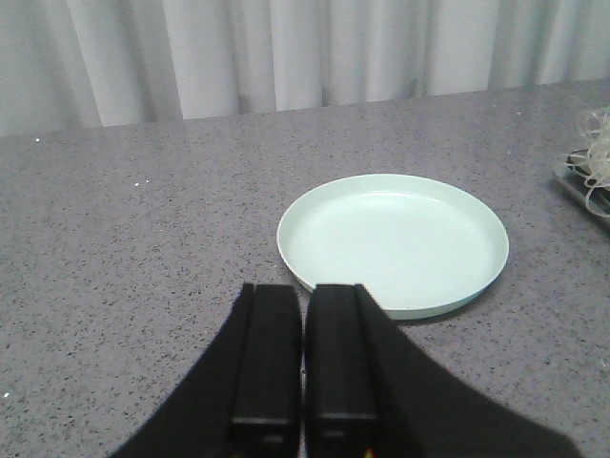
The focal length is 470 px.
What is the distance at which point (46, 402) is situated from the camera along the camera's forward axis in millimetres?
291

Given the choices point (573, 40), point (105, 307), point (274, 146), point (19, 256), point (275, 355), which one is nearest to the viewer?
point (275, 355)

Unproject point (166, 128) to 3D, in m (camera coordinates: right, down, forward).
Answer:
(-0.196, -0.112, 0.659)

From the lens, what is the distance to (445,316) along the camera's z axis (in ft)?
1.093

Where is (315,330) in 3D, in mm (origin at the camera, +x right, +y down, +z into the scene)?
(2, 25, 97)

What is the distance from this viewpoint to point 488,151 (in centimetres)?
56.0

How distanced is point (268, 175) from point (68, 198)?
8.47 inches

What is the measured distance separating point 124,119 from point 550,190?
1.842 feet

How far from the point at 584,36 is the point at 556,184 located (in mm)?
370

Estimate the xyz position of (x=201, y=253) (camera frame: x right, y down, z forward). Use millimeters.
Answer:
(-92, 40, 411)

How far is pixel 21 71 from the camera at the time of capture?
0.649 m

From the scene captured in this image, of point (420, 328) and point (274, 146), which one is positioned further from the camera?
point (274, 146)

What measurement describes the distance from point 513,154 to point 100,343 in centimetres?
47.1

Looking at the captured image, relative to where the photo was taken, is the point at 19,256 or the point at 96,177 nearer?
the point at 19,256

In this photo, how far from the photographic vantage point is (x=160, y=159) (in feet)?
1.886

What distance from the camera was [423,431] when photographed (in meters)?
0.063

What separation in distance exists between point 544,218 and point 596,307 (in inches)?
4.54

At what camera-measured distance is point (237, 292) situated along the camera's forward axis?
365 millimetres

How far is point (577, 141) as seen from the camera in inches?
22.61

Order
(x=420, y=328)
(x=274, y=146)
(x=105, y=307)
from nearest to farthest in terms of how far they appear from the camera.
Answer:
(x=420, y=328) < (x=105, y=307) < (x=274, y=146)

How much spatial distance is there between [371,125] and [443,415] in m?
0.595

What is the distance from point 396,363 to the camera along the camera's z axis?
0.260 ft
